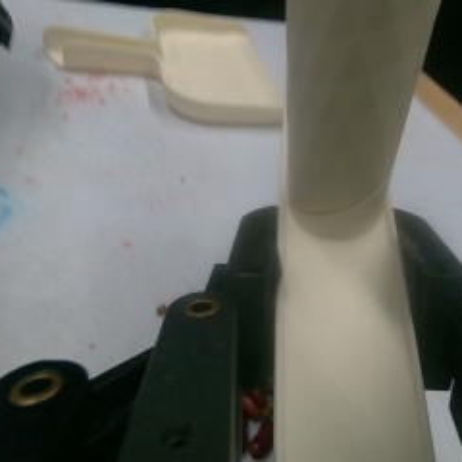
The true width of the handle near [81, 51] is 2.9cm.
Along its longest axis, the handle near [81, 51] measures 8.4cm.
